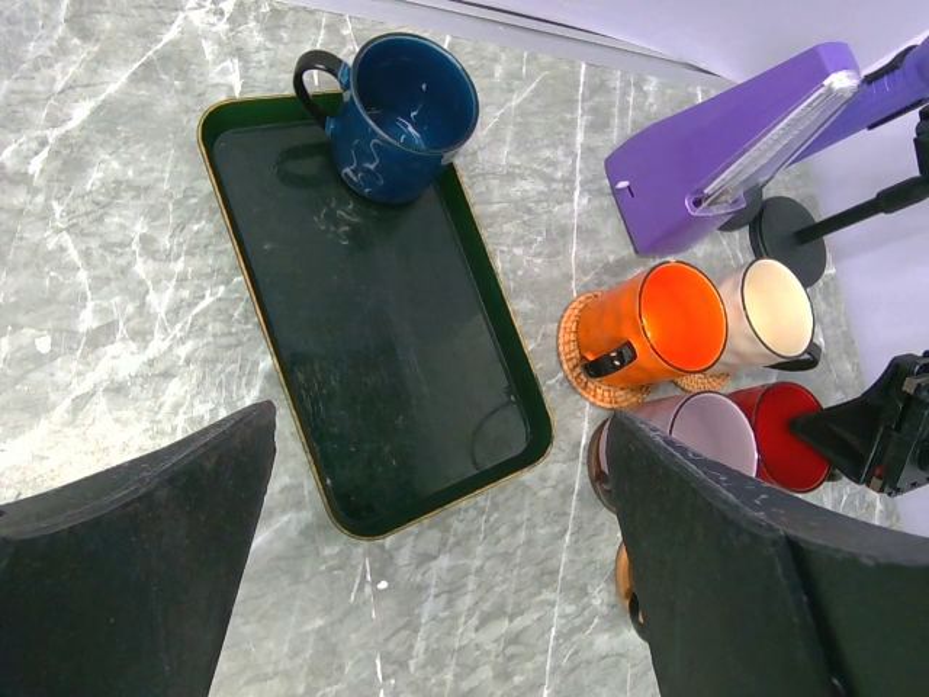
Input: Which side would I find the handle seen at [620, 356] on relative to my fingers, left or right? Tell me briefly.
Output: Looks like right.
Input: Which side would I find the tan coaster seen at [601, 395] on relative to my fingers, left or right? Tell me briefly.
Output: Looks like right.
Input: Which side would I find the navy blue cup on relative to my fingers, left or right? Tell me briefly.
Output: Looks like left.
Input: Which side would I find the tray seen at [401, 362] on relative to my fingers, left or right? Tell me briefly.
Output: Looks like left.
